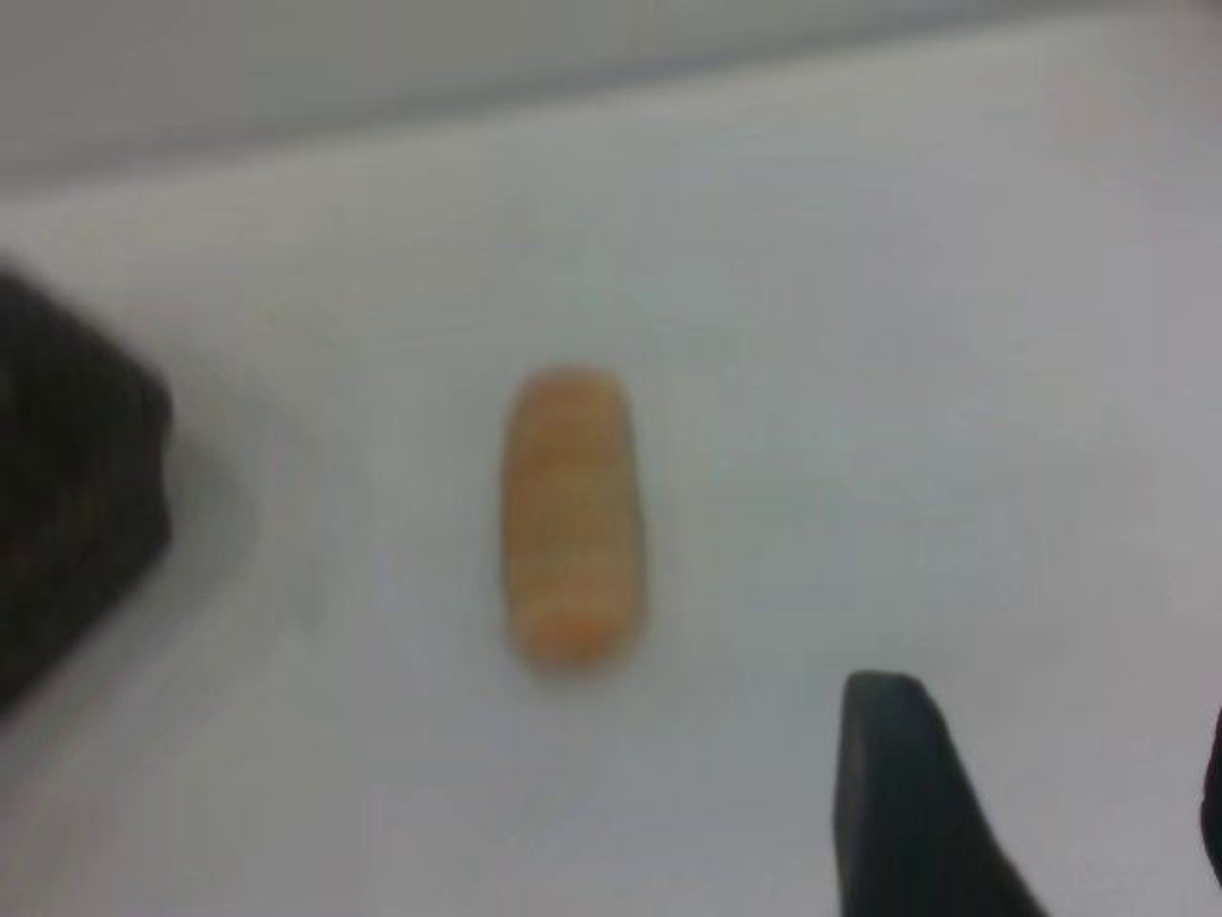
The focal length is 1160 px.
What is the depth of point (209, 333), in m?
0.664
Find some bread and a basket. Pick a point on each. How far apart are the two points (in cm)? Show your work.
Bread: at (569, 512), depth: about 50.1 cm
Basket: at (67, 497), depth: about 51.2 cm
Gap in the image plane: about 22.0 cm
Depth gap = 51.2 - 50.1 = 1.1 cm
Total distance = sqrt(gap in the image plane^2 + depth gap^2) = sqrt(22.0^2 + 1.1^2) = 22.0 cm
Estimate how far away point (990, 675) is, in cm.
46.8
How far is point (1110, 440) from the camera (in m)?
0.519
